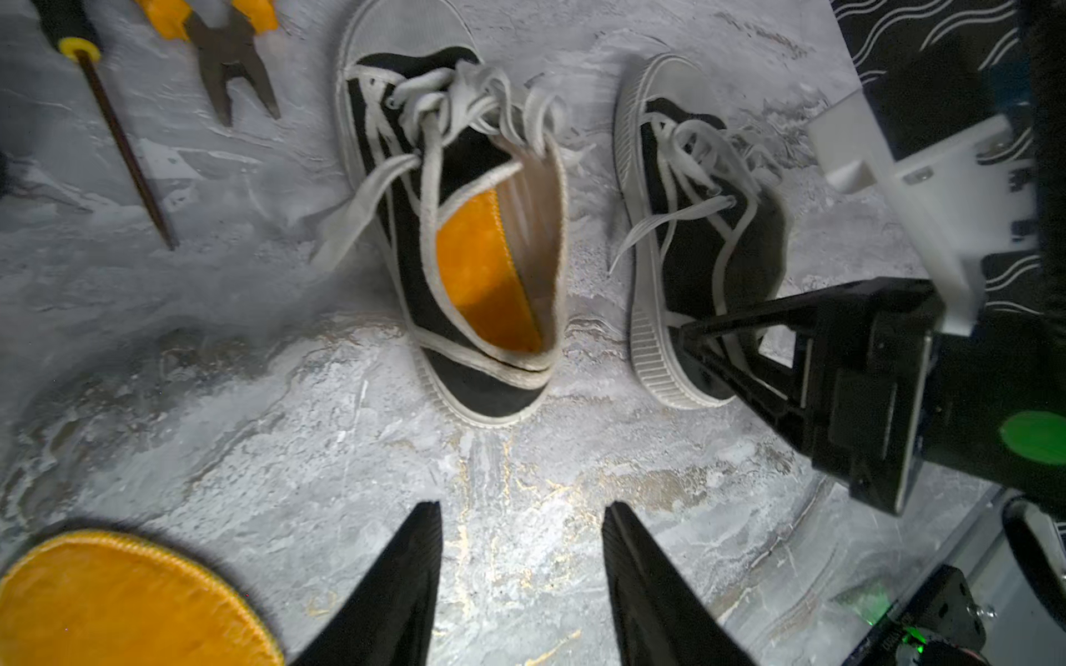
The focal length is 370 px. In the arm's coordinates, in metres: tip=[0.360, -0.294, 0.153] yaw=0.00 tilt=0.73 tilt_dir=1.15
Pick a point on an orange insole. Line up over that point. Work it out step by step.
Orange insole: at (479, 273)
Spot straight below the gripper: (446, 448)
Offset right in the picture ≈ 0.009 m
Offset up in the picture ≈ 0.090 m
Picture right, in the arm's axes = (cos(yaw), sin(yaw)) = (cos(0.00), sin(0.00)) = (1.000, 0.000)
Picture up, in the arm's axes = (-sin(yaw), cos(yaw)) = (0.000, 1.000)
Move = offset right · picture right + offset up · picture up = 0.009 · (1.000, 0.000) + 0.090 · (0.000, 1.000) = (0.009, 0.090) m
New position = tip + move = (0.360, -0.294) + (0.009, 0.090) = (0.369, -0.204) m
Length of the move = √(0.009² + 0.090²) = 0.090 m
Already lined up (within 0.02 m)? 0.090 ≥ 0.02, so no
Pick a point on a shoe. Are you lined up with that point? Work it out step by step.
Shoe: at (708, 232)
Spot straight below the gripper: (446, 448)
Offset right in the picture ≈ 0.170 m
Offset up in the picture ≈ 0.131 m
Picture right, in the arm's axes = (cos(yaw), sin(yaw)) = (cos(0.00), sin(0.00)) = (1.000, 0.000)
Picture up, in the arm's axes = (-sin(yaw), cos(yaw)) = (0.000, 1.000)
Move = offset right · picture right + offset up · picture up = 0.170 · (1.000, 0.000) + 0.131 · (0.000, 1.000) = (0.170, 0.131) m
New position = tip + move = (0.360, -0.294) + (0.170, 0.131) = (0.530, -0.163) m
Length of the move = √(0.170² + 0.131²) = 0.215 m
Lined up (within 0.02 m)? 0.215 ≥ 0.02, so no
